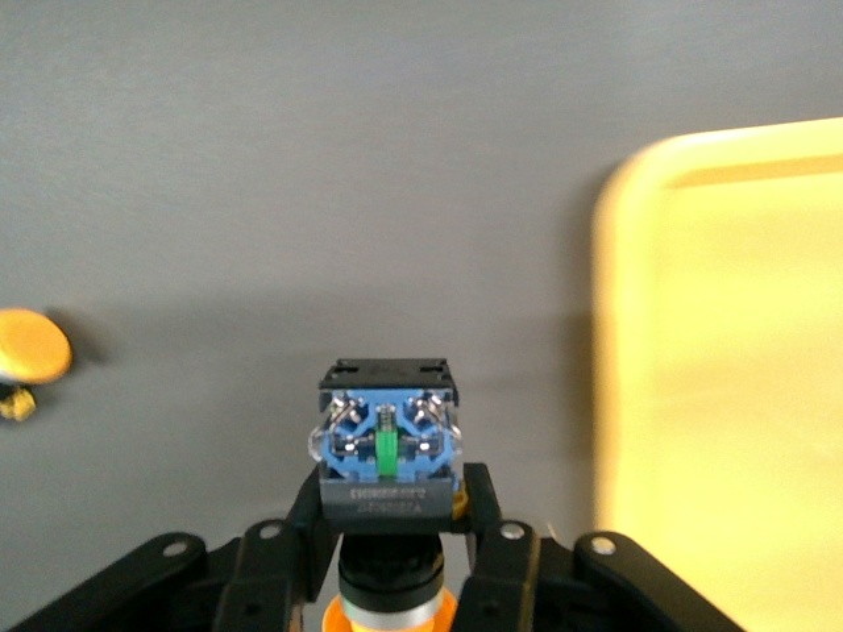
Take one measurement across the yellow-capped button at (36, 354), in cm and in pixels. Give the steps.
Physical size ~ 3.6 cm
Edge pixels: (36, 312), (36, 383)
Apparent size = 383 - 312 = 71 px
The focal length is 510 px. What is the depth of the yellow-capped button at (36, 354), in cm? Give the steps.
Distance = focal length * physical size / apparent size = 510 * 3.6 / 71 = 25.9 cm
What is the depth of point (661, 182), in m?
0.203
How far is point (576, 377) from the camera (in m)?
0.261
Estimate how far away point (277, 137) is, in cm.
23.3
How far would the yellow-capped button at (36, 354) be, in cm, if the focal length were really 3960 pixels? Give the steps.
Distance = focal length * physical size / apparent size = 3960 * 3.6 / 71 = 200.8 cm
